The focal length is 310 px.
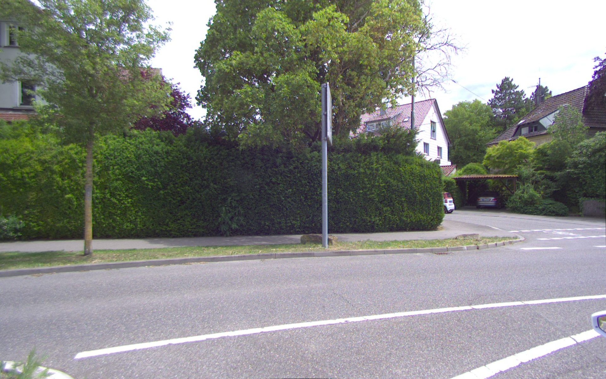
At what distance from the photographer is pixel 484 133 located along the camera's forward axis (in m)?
49.6

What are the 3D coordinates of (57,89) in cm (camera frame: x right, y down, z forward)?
(-505, -201, 633)

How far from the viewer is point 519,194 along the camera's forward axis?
23.0 m

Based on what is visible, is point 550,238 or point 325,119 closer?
point 325,119

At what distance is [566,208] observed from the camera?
22.9 m

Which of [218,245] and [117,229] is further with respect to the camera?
[117,229]

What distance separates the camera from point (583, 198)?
20.8 meters

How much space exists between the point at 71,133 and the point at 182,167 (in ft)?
14.1

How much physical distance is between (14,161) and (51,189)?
4.60 feet

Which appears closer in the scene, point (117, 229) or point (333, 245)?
point (333, 245)

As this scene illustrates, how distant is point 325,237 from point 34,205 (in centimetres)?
980

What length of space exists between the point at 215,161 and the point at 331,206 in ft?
15.8

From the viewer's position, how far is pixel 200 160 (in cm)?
1141

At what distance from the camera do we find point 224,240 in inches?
405

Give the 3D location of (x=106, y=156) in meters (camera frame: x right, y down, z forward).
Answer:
(-6.93, -1.18, 10.82)

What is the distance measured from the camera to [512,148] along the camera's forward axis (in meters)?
25.4

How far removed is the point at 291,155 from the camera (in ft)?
41.5

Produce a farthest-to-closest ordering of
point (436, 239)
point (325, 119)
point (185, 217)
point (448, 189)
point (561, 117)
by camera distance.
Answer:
1. point (561, 117)
2. point (448, 189)
3. point (185, 217)
4. point (436, 239)
5. point (325, 119)

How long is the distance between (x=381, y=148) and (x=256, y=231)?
6659mm

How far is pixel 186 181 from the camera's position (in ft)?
37.2

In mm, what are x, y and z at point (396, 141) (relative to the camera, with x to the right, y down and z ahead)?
(4087, -2169, 13923)

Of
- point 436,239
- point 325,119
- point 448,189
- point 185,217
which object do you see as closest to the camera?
point 325,119

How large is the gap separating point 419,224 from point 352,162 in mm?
4005
